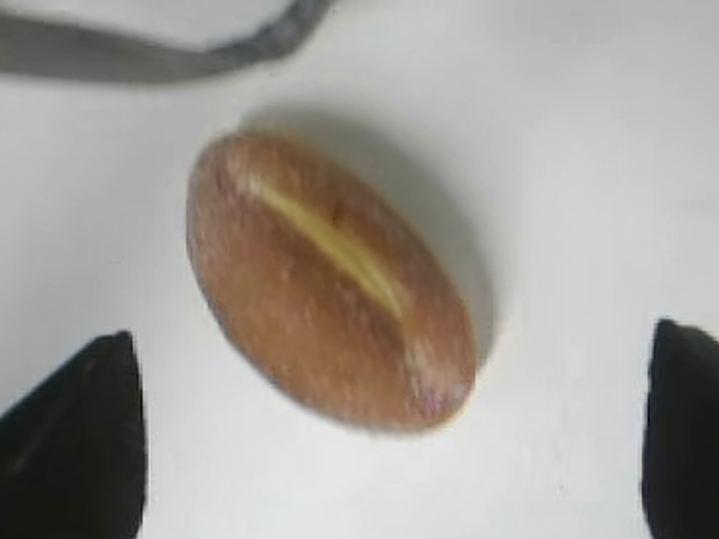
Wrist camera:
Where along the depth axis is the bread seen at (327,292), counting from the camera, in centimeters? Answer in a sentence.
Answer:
The depth of the bread seen at (327,292) is 27.3 cm.
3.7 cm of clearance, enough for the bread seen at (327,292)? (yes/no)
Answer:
no
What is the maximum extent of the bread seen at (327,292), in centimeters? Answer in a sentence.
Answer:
A ruler laid along the bread seen at (327,292) would read about 10.9 cm.
